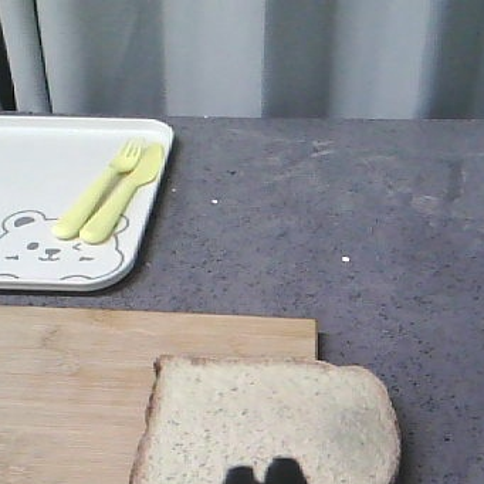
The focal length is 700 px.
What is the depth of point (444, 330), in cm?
48.0
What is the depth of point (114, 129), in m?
0.694
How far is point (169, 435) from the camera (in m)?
0.375
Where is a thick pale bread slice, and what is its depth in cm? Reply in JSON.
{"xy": [219, 415], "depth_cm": 38.5}
